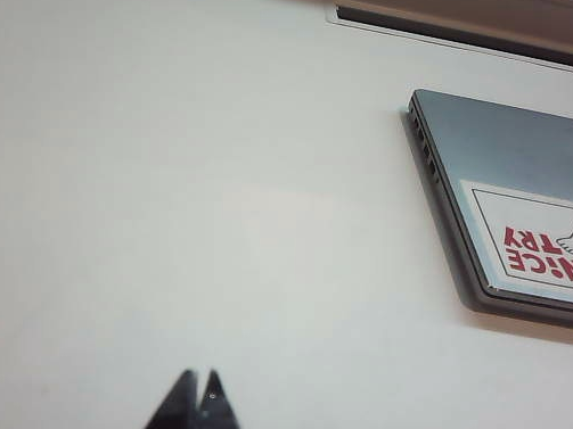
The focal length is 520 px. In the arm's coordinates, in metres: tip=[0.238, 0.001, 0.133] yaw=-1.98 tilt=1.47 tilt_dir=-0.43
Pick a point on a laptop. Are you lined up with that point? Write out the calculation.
Laptop: at (518, 174)
Where the gripper would land, going straight down: below the image
Offset right in the image ≈ 0.215 m
Offset up in the image ≈ 0.256 m
Image right, in the arm's axes = (cos(yaw), sin(yaw)) = (cos(-1.98), sin(-1.98)) = (-0.398, -0.917)
Image up, in the arm's axes = (-sin(yaw), cos(yaw)) = (0.917, -0.398)
Move = offset right * image right + offset up * image up = 0.215 * (-0.398, -0.917) + 0.256 * (0.917, -0.398) = (0.149, -0.299) m
Goal = tip + move = (0.238, 0.001) + (0.149, -0.299) = (0.387, -0.298) m
Distance to move = sqrt(0.149^2 + (-0.299)^2) = 0.334 m
Lined up (within 0.02 m)? 0.334 >= 0.02, so no
